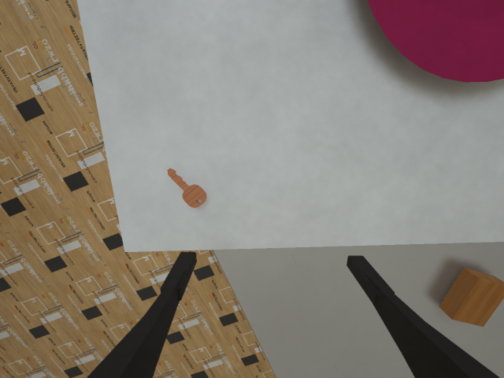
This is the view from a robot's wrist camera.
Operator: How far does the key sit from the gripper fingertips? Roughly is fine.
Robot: 101 millimeters
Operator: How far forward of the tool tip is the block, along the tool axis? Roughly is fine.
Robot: 73 millimeters
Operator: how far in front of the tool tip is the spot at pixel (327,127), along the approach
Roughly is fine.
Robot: 81 millimeters
